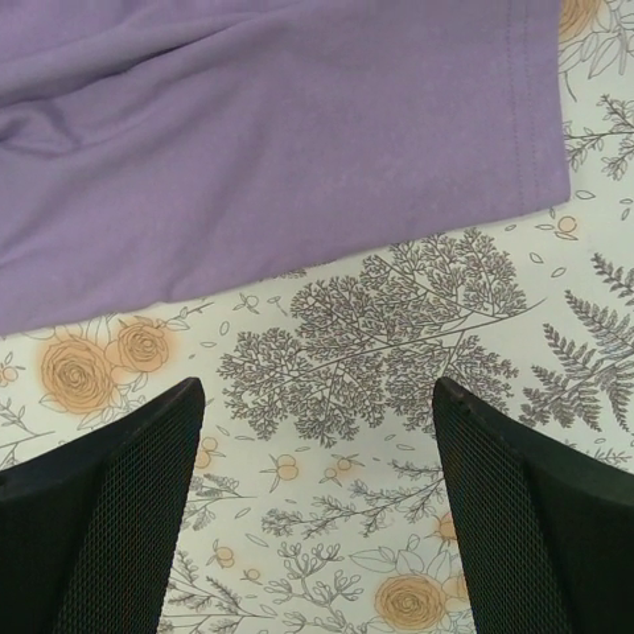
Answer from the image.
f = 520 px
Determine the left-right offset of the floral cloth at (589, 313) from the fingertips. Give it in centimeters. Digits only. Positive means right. 12.4
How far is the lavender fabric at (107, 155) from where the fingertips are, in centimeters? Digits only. 16.5
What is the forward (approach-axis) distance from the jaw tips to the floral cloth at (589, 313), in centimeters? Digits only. 7.5
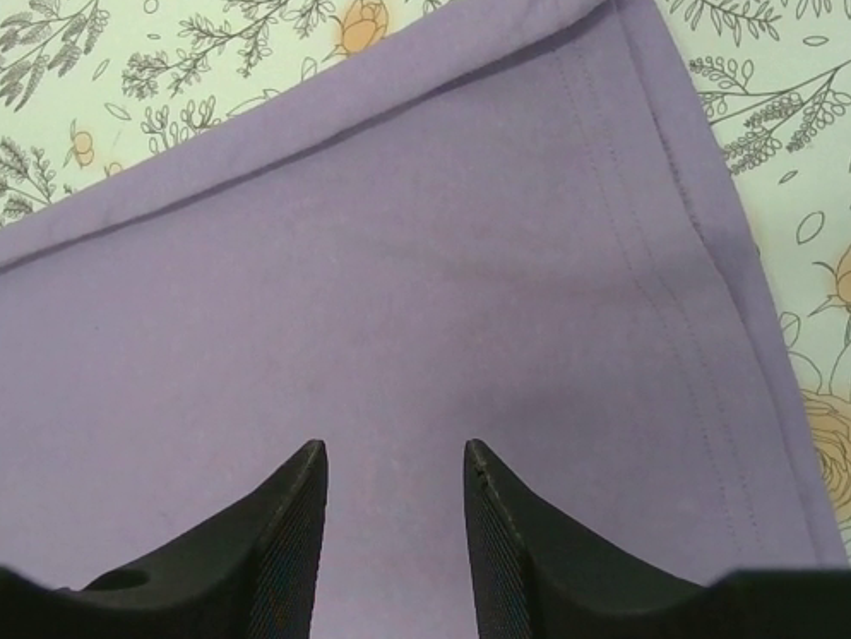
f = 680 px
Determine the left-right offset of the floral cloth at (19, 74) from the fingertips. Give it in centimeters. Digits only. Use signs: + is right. -16.0
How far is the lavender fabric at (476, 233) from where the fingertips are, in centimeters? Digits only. 9.9
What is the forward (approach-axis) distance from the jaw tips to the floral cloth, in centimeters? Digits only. 19.4
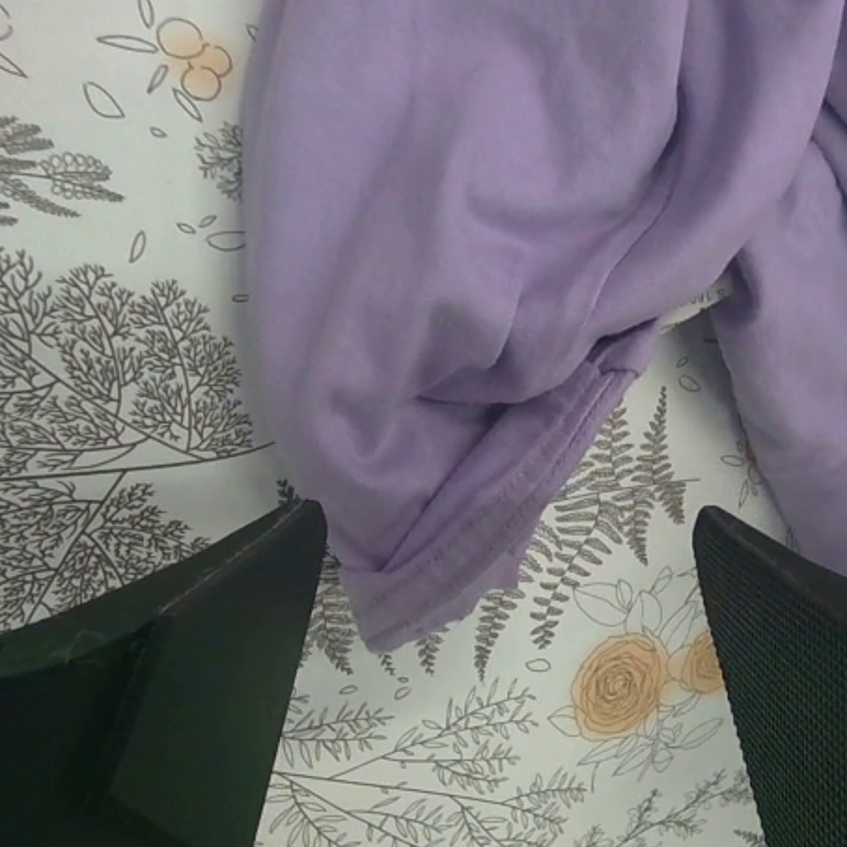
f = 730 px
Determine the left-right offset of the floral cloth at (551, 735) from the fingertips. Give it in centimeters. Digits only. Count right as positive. 1.6
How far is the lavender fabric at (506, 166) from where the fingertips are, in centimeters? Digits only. 7.7
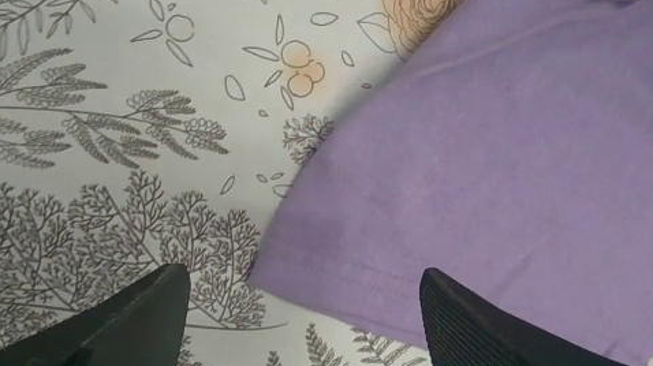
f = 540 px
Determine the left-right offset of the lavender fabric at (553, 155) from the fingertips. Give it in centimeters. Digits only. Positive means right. 9.6
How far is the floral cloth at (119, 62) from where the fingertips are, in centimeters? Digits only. 8.5
